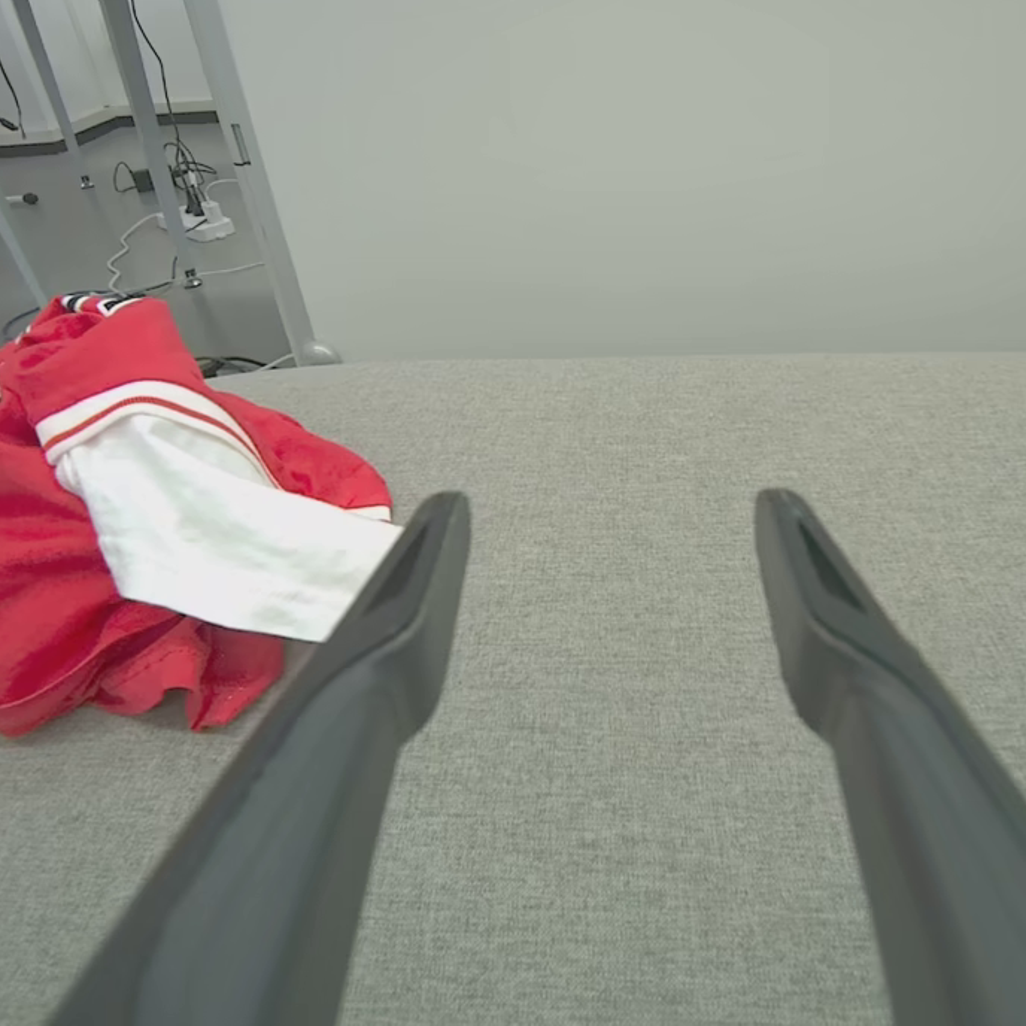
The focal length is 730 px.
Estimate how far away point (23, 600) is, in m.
0.241
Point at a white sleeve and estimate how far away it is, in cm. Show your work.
Position in the image: (213, 540)
Opposite edges: (179, 612), (239, 475)
Size in the image = sqrt((239 - 179)**2 + (612 - 475)**2) = 150 px
True size ~ 4.7 cm
Distance from the camera = focal length * true size / size in the image = 730 * 4.7 / 150 = 22.9 cm
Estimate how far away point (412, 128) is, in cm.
60.3
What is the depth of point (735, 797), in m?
0.221
